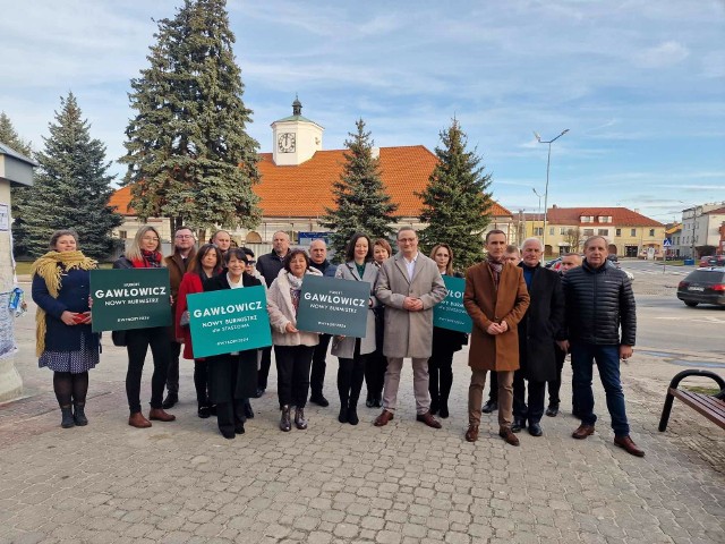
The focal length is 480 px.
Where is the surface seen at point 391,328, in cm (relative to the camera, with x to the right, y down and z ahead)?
(32, 61, 523)

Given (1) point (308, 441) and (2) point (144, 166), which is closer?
(1) point (308, 441)

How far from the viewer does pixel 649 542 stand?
3199 mm

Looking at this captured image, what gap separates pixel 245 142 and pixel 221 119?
1.78 meters

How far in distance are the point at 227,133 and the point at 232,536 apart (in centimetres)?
2699

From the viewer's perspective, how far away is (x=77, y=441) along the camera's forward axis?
466cm

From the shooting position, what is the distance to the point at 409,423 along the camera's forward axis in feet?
17.6

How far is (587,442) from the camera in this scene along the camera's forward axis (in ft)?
16.2

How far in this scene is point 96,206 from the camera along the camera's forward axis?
102 feet

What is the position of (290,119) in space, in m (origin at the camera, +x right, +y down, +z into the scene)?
(-7.38, -15.64, 49.09)

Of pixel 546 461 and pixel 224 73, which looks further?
pixel 224 73

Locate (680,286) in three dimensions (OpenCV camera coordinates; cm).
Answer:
(1257, 56, 1892)

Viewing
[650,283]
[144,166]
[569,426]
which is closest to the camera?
[569,426]

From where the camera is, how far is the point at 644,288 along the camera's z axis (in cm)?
2806

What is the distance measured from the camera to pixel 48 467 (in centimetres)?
409

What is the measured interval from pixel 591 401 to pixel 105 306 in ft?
16.8

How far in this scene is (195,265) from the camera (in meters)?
5.16

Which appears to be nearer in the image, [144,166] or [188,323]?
[188,323]

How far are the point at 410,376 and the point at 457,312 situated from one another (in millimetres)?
2328

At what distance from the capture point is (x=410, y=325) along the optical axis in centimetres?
517

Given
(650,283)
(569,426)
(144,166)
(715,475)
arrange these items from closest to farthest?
1. (715,475)
2. (569,426)
3. (144,166)
4. (650,283)

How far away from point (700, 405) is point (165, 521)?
4918mm

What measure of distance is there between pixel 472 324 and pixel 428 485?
6.12 ft
